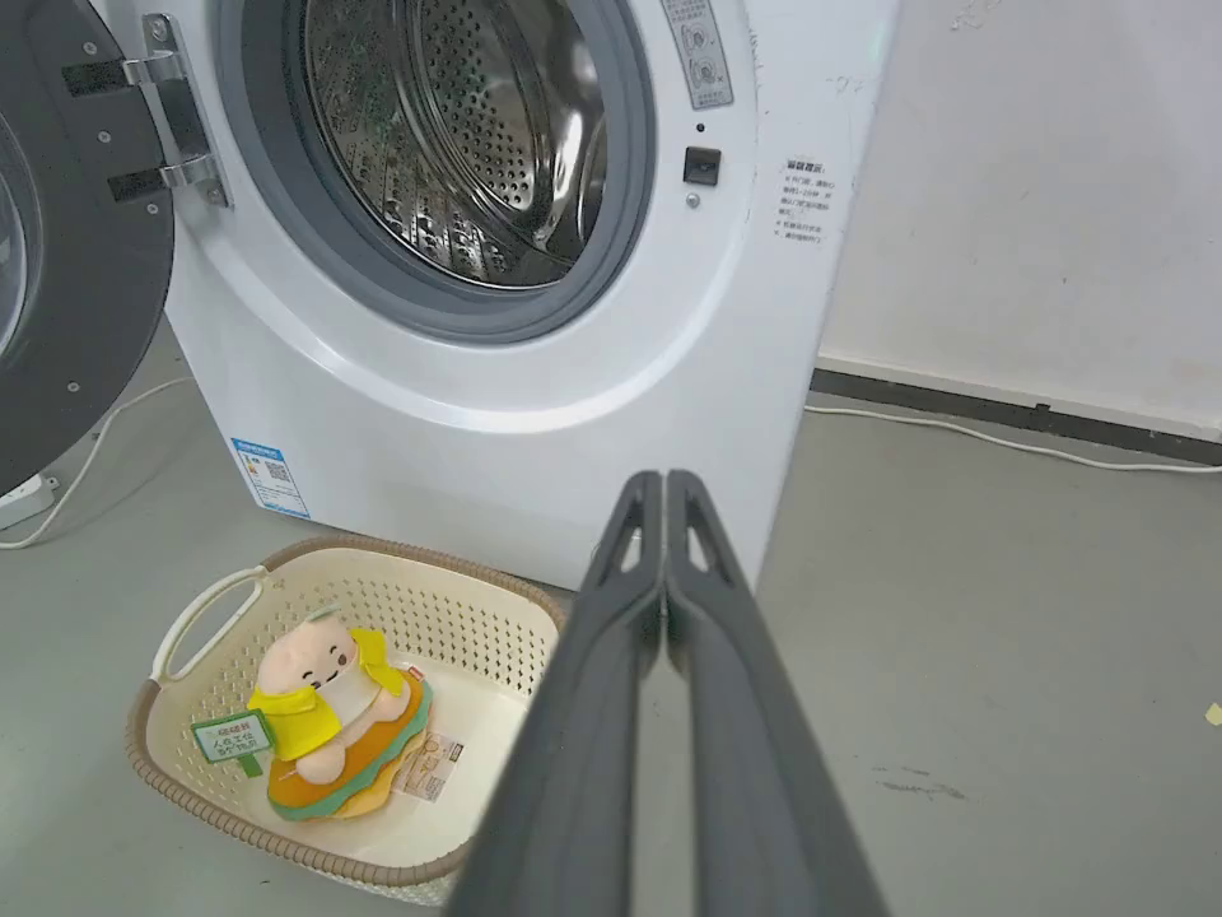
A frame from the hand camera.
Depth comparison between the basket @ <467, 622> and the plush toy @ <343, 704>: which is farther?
basket
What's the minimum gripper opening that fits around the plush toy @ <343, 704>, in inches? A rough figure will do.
5
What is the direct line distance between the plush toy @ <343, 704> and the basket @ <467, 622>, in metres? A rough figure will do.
0.13
